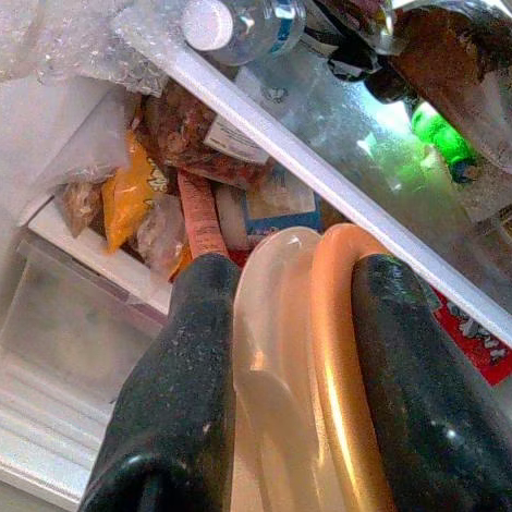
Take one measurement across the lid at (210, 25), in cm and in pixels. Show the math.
Physical span ≈ 3.2 cm
Edge pixels: (181, 25), (232, 25)
Apparent span = 232 − 181 = 51 px
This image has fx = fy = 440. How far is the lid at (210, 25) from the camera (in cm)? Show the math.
Depth = focal length × physical span / apparent span = 440 × 3.2 / 51 = 27.6 cm
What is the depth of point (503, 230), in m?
0.574
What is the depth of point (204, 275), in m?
0.089
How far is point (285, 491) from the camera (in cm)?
7.3
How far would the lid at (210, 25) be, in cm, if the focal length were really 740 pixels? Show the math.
Depth = focal length × physical span / apparent span = 740 × 3.2 / 51 = 46.4 cm
